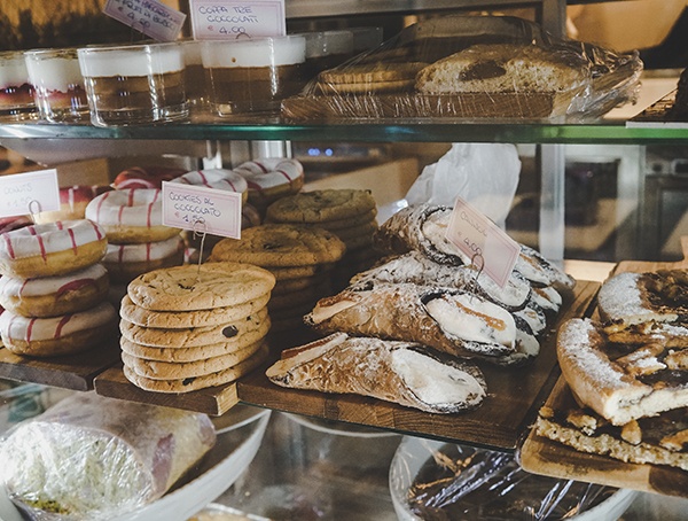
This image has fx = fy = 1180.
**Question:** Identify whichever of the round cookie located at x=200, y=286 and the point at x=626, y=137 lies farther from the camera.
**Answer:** the round cookie located at x=200, y=286

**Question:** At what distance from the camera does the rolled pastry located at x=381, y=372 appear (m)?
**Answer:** 0.834 m or so.

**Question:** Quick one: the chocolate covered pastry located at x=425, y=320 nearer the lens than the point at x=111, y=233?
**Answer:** Yes.

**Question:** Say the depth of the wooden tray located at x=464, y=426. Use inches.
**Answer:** Maybe 31.4 in.

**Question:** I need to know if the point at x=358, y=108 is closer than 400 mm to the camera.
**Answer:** No.

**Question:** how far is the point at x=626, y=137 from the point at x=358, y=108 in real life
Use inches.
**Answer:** Somewhere around 7.6 in.

